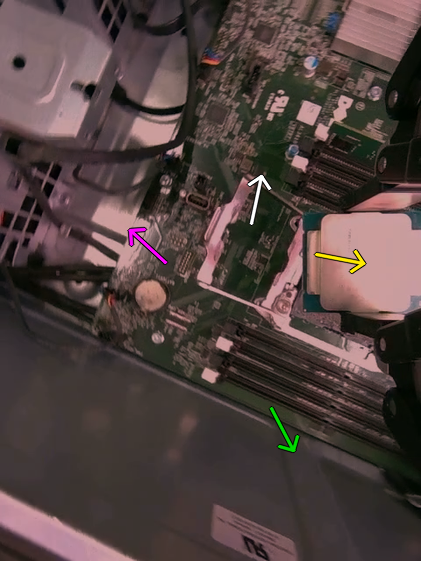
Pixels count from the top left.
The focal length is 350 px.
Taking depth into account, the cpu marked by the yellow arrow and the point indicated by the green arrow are 11.2 centimeters apart.
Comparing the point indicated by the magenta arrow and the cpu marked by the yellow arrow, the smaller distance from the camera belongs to the cpu marked by the yellow arrow.
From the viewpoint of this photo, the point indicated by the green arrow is 19.2 centimeters away.
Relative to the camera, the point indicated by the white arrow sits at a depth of 21.9 centimeters.
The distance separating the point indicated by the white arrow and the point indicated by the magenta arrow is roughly 9.0 centimeters.
